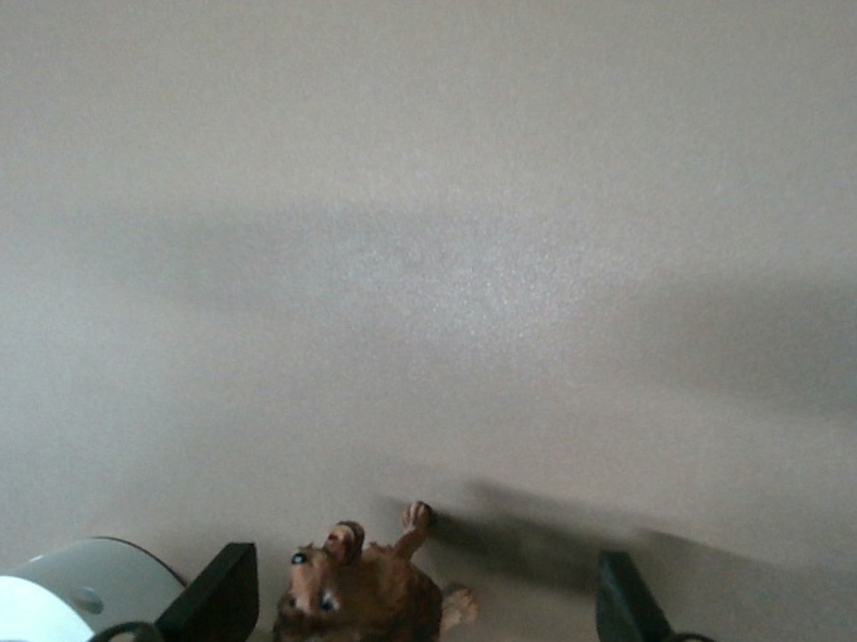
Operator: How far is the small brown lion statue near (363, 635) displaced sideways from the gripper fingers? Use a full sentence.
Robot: Seen from the wrist camera, the small brown lion statue near (363, 635) is offset from the fingertips by 1.0 cm left.
